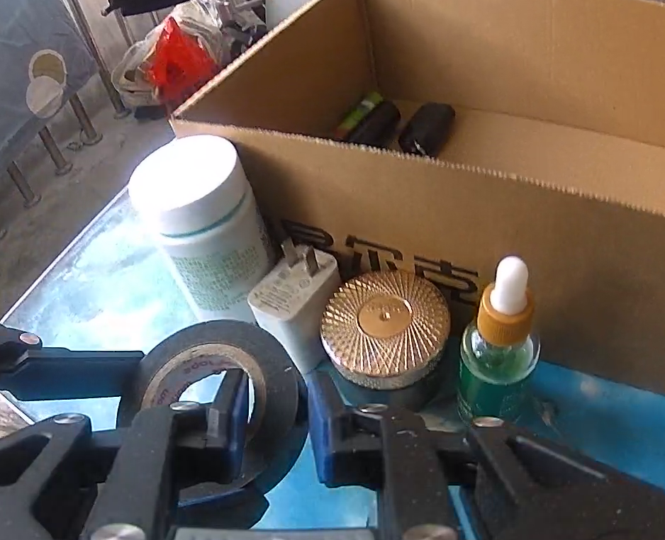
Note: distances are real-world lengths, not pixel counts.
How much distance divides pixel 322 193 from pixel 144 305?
0.519 feet

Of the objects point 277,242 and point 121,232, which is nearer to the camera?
point 277,242

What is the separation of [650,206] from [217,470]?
1.103ft

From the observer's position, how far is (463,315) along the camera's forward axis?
0.869 feet

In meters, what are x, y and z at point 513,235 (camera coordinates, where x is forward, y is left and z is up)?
(0.208, -0.074, 0.014)

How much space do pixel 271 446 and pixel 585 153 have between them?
33.2 cm

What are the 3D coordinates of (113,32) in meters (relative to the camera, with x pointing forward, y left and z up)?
(1.511, 0.700, 0.780)

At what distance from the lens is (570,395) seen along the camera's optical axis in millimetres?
244

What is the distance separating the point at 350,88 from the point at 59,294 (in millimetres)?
272

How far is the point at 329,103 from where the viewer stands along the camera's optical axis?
37.7 cm

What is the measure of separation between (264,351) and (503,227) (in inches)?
4.38

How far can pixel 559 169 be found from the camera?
352 millimetres

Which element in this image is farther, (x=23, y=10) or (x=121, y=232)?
(x=23, y=10)

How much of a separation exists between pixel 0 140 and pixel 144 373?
1.351m

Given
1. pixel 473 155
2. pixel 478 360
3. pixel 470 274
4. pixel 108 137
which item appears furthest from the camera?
pixel 108 137

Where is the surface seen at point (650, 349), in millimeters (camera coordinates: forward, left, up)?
(214, -149, -37)

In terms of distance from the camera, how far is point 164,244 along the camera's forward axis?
0.772ft

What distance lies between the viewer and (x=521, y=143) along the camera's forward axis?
37.7cm

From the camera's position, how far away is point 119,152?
1436mm

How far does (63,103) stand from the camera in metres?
1.341

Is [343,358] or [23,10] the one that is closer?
[343,358]

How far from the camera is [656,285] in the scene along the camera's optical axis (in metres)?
0.187

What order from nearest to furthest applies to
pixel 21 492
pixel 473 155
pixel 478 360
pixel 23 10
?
pixel 21 492
pixel 478 360
pixel 473 155
pixel 23 10
